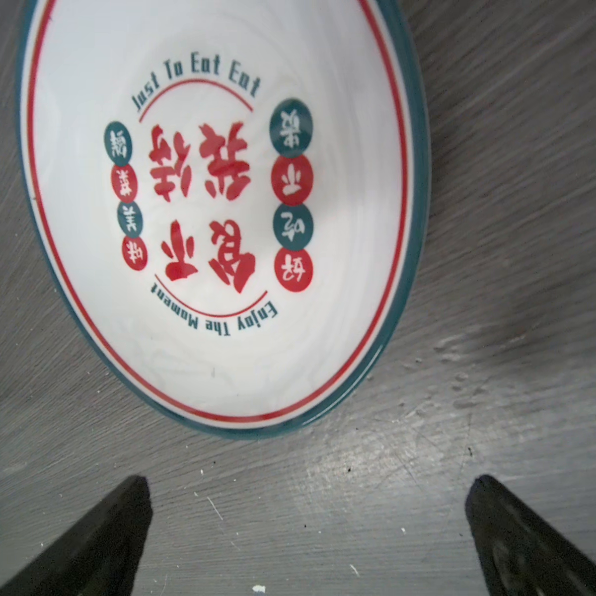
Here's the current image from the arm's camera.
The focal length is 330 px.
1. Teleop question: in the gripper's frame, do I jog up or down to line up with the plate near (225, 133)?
up
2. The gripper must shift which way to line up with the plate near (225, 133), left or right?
left
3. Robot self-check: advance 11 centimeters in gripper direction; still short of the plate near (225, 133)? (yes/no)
no
